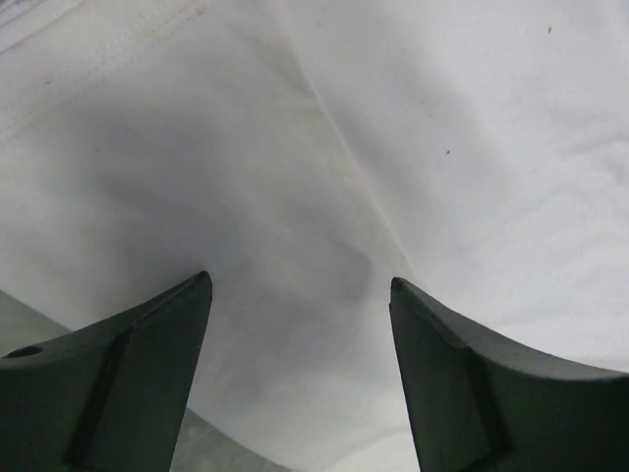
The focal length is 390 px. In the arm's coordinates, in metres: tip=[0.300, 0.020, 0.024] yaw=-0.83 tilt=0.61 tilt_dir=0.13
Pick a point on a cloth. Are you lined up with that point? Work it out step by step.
Cloth: pixel (311, 151)
Where the gripper would land if lowered straight down: (284, 266)
Error right in the image ≈ 0.011 m
Error up in the image ≈ 0.047 m
Image right, in the arm's axes = (cos(yaw), sin(yaw)) = (cos(-0.83), sin(-0.83)) = (0.675, -0.738)
Image up, in the arm's axes = (-sin(yaw), cos(yaw)) = (0.738, 0.675)
Move = error right * image right + error up * image up = 0.011 * (0.675, -0.738) + 0.047 * (0.738, 0.675) = (0.042, 0.024) m
Goal = tip + move = (0.300, 0.020) + (0.042, 0.024) = (0.342, 0.044) m
Distance to move = sqrt(0.042^2 + 0.024^2) = 0.048 m
Lined up (within 0.02 m)? 0.048 >= 0.02, so no
